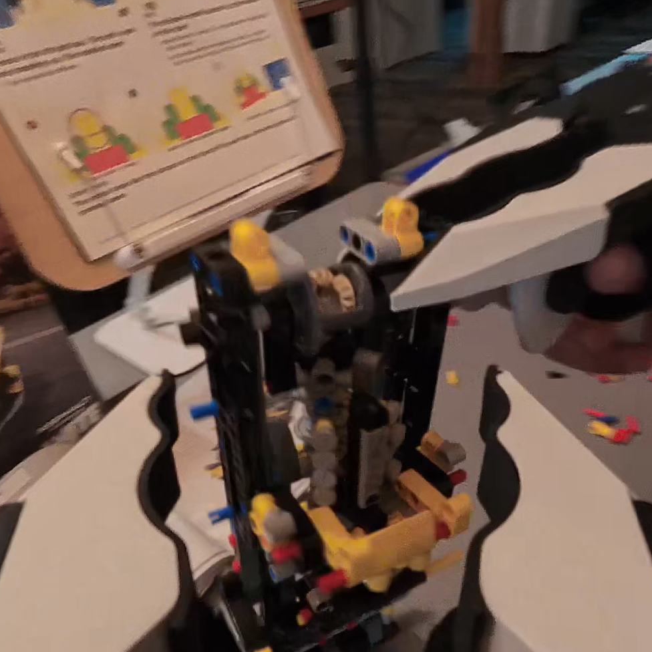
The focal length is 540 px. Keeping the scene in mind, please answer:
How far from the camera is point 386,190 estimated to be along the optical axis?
905mm

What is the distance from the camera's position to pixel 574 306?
0.186m

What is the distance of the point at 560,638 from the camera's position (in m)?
0.061

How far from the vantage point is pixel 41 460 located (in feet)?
1.344

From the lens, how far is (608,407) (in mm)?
416

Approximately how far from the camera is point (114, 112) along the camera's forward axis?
1.566 ft

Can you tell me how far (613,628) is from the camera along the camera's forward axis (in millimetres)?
62

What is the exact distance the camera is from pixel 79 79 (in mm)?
464
